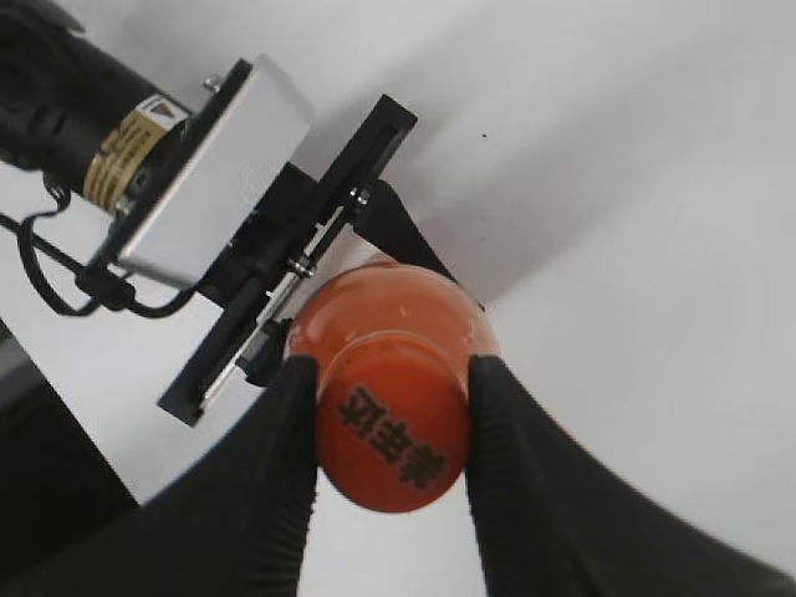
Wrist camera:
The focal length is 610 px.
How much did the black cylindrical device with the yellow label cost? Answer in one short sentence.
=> The photo can't show what that device cost.
the cap at (394, 437) less than 0.03 m from the end effector fingertips
True or false?
=> true
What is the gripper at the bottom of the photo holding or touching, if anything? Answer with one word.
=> Bottle
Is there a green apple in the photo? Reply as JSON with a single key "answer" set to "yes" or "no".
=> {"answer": "no"}
